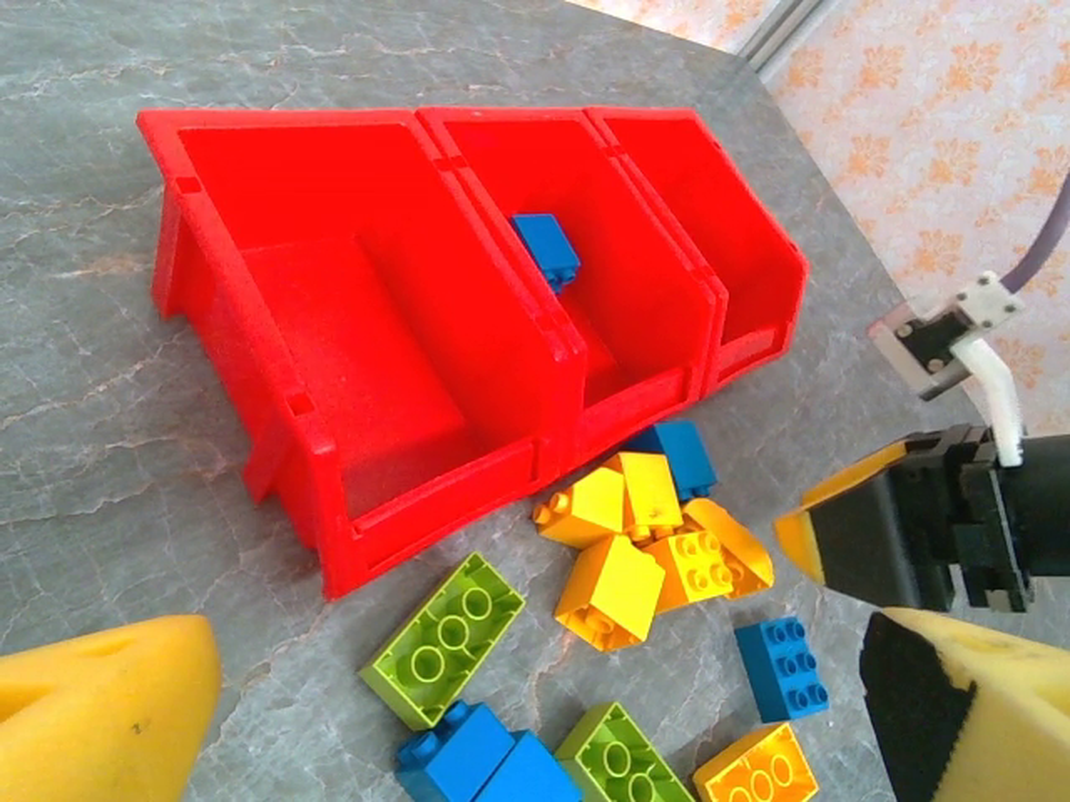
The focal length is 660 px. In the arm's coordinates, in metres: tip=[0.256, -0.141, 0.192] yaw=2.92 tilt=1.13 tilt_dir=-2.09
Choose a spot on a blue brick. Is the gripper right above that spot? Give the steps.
Blue brick: at (781, 667)
Spot straight below the gripper: (263, 757)
Error right in the picture ≈ 0.241 m
Error up in the picture ≈ 0.050 m
Picture right, in the arm's axes = (cos(yaw), sin(yaw)) = (cos(2.92), sin(2.92)) = (-0.976, 0.220)
Picture up, in the arm's axes = (-sin(yaw), cos(yaw)) = (-0.220, -0.976)
Move = error right × picture right + error up × picture up = 0.241 × (-0.976, 0.220) + 0.050 × (-0.220, -0.976) = (-0.246, 0.004) m
Goal = tip + move = (0.256, -0.141) + (-0.246, 0.004) = (0.010, -0.137) m
Length of the move = √((-0.246)² + 0.004²) = 0.246 m
Lined up (within 0.02 m)? 0.246 ≥ 0.02, so no
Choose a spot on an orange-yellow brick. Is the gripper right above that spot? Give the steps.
Orange-yellow brick: at (696, 572)
Spot straight below the gripper: (263, 757)
Error right in the picture ≈ 0.170 m
Error up in the picture ≈ 0.082 m
Picture right, in the arm's axes = (cos(yaw), sin(yaw)) = (cos(2.92), sin(2.92)) = (-0.976, 0.220)
Picture up, in the arm's axes = (-sin(yaw), cos(yaw)) = (-0.220, -0.976)
Move = error right × picture right + error up × picture up = 0.170 × (-0.976, 0.220) + 0.082 × (-0.220, -0.976) = (-0.184, -0.043) m
Goal = tip + move = (0.256, -0.141) + (-0.184, -0.043) = (0.072, -0.184) m
Length of the move = √((-0.184)² + (-0.043)²) = 0.189 m
Lined up (within 0.02 m)? 0.189 ≥ 0.02, so no
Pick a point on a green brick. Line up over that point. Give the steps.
Green brick: at (428, 660)
Spot straight below the gripper: (263, 757)
Error right in the picture ≈ 0.051 m
Error up in the picture ≈ 0.034 m
Picture right, in the arm's axes = (cos(yaw), sin(yaw)) = (cos(2.92), sin(2.92)) = (-0.976, 0.220)
Picture up, in the arm's axes = (-sin(yaw), cos(yaw)) = (-0.220, -0.976)
Move = error right × picture right + error up × picture up = 0.051 × (-0.976, 0.220) + 0.034 × (-0.220, -0.976) = (-0.057, -0.022) m
Goal = tip + move = (0.256, -0.141) + (-0.057, -0.022) = (0.199, -0.163) m
Length of the move = √((-0.057)² + (-0.022)²) = 0.061 m
Lined up already (within 0.02 m)? 0.061 ≥ 0.02, so no
